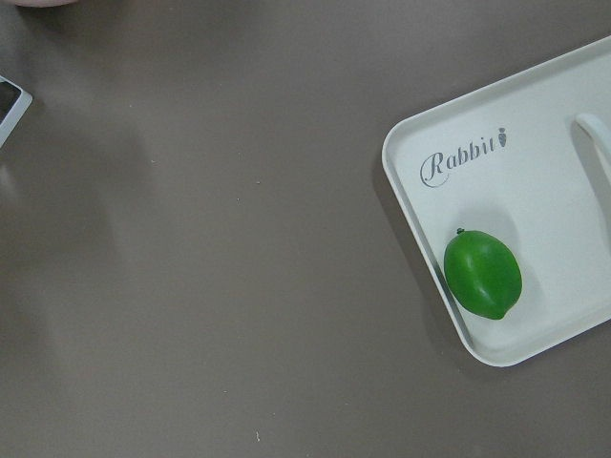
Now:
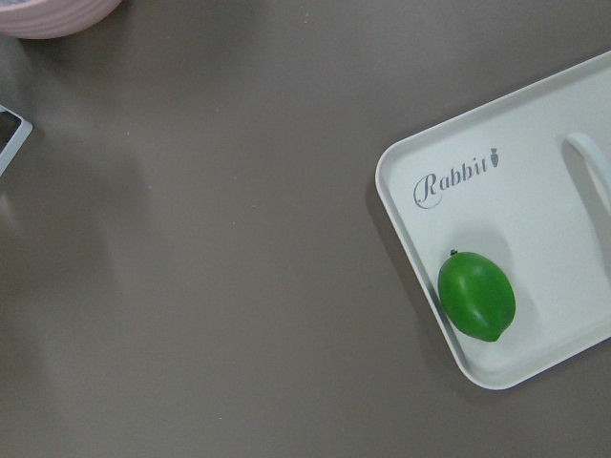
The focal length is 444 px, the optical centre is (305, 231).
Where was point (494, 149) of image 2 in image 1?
[502, 128]
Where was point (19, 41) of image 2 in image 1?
[17, 9]
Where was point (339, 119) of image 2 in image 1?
[346, 95]
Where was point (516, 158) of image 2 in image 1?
[524, 138]
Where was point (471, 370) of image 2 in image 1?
[475, 348]
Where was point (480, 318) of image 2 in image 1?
[486, 296]
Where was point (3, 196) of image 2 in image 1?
[3, 166]
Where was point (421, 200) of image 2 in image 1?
[427, 179]
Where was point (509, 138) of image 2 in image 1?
[517, 117]
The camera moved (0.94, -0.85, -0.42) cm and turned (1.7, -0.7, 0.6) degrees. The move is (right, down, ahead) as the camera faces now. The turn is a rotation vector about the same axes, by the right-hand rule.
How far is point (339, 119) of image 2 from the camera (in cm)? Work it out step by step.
Same point in image 1: (346, 95)
Lens distortion: small
Without the rotation = (346, 95) rotated by (-1.7, 0.7, -0.6) degrees = (350, 109)
Disparity in x = 350 − 339 = 11 px
Pixels from centre = 350 − 305 = 45 px
Depth = (focal length × move right − pixels from centre × move ahead) ÷ disparity = (444 × 0.94 − 45 × (-0.42)) ÷ 11 = (417.36 − (-18.9)) ÷ 11 = 436.26 ÷ 11 = 39.7 cm
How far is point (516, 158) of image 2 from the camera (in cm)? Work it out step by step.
Same point in image 1: (524, 138)
Lens distortion: small
Without the rotation = (524, 138) rotated by (-1.7, 0.7, -0.6) degrees = (529, 149)
Disparity in x = 529 − 516 = 13 px
Pixels from centre = 529 − 305 = 224 px
Depth = (focal length × move right − pixels from centre × move ahead) ÷ disparity = (444 × 0.94 − 224 × (-0.42)) ÷ 13 = (417.36 − (-94.08)) ÷ 13 = 511.44 ÷ 13 = 39.3 cm
